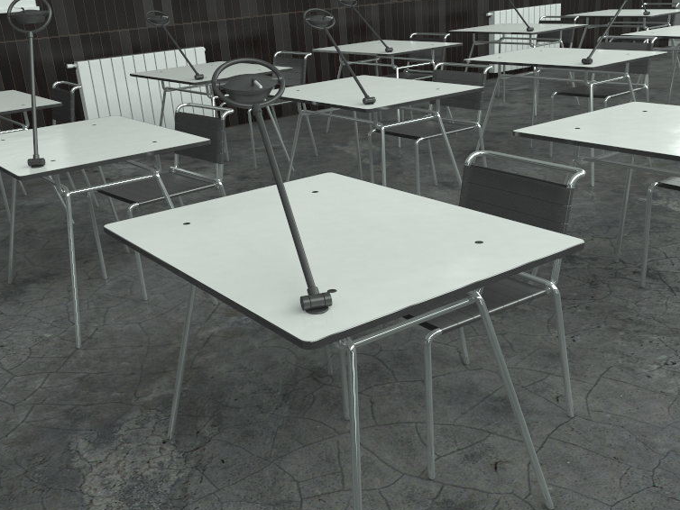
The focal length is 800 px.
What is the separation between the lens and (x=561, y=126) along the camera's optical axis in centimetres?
274

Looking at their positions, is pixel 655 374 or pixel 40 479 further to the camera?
pixel 655 374

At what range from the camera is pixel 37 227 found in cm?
427

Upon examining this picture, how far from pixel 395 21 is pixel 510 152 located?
9.34 ft

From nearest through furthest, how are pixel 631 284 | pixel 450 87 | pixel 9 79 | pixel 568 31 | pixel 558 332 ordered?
pixel 558 332 < pixel 631 284 < pixel 450 87 < pixel 9 79 < pixel 568 31

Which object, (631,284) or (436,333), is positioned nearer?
(436,333)

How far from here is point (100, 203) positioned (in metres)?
4.67

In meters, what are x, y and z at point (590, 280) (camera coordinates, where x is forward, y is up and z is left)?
(3.14, -0.10, -0.97)

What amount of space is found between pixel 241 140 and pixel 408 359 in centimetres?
392

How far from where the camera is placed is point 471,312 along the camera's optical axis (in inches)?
76.3

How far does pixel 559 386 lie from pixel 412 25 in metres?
5.90

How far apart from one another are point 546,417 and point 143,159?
4201mm

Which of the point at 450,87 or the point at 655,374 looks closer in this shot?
the point at 655,374

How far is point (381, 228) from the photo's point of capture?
1799 millimetres

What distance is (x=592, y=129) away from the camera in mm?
2663

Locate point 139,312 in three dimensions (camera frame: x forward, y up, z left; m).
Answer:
(3.10, -0.22, 0.78)

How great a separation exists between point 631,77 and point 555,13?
1.26 metres

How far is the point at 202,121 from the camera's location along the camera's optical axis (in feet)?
11.0

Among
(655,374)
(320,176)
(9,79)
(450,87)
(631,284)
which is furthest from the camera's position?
(9,79)

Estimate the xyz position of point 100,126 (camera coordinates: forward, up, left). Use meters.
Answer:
(3.32, 0.54, 1.00)

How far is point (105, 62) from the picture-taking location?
5895 mm

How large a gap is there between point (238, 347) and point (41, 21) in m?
1.30

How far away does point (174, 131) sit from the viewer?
3.11 m
